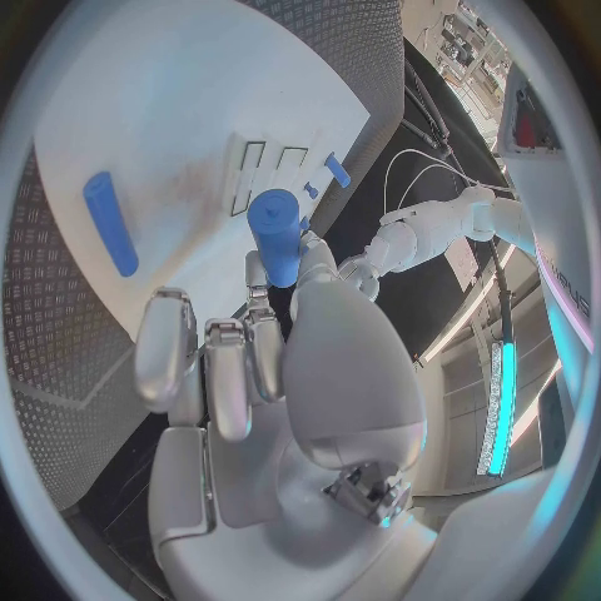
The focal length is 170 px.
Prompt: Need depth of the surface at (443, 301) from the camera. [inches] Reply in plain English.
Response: Seen from the camera, the surface at (443, 301) lies at a depth of 34.7 in.

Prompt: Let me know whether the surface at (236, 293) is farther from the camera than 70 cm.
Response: nope

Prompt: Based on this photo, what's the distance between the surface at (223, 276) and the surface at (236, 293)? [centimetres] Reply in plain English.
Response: The distance of the surface at (223, 276) from the surface at (236, 293) is about 9.3 cm.

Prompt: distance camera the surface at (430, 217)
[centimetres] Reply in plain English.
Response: Measured from the camera, the surface at (430, 217) is 29.3 cm away.

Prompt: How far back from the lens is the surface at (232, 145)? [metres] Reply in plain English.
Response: The depth of the surface at (232, 145) is 0.093 m.

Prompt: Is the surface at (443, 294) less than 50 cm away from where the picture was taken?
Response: nope

